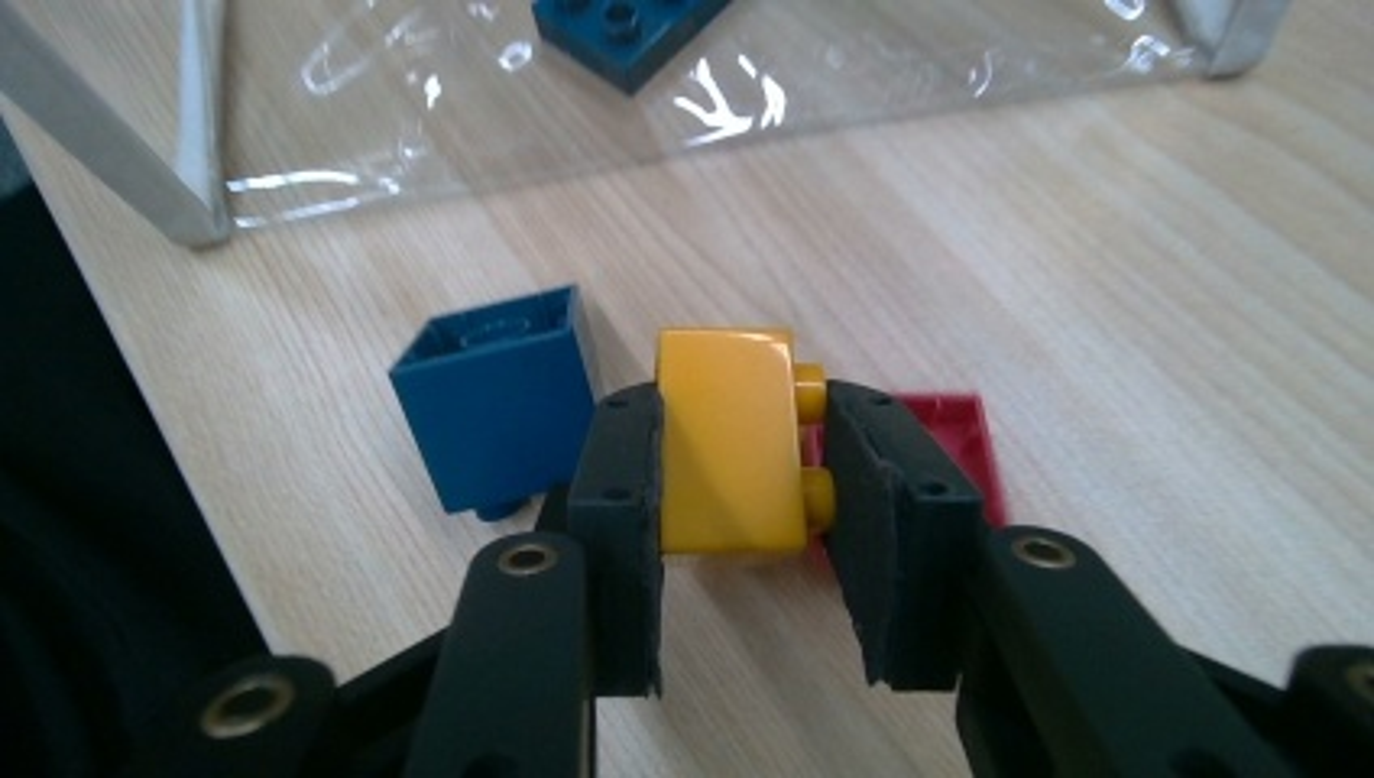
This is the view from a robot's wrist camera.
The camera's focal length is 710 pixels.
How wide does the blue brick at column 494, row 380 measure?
3.1 centimetres

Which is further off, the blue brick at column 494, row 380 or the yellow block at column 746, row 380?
the blue brick

